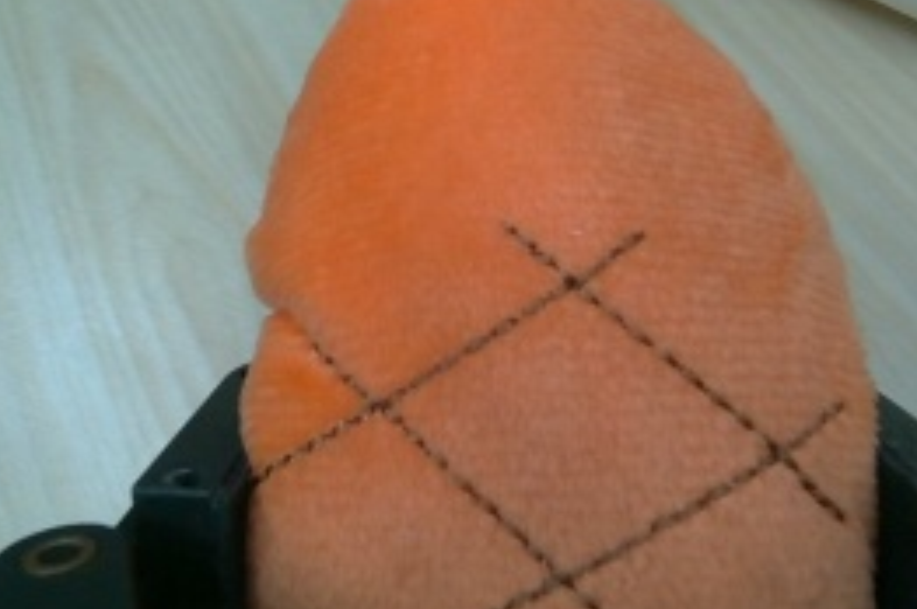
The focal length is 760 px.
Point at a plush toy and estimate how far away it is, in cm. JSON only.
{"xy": [558, 407], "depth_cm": 6.7}
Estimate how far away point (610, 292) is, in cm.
6.7
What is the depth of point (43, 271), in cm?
15.8
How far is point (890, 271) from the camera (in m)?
0.15
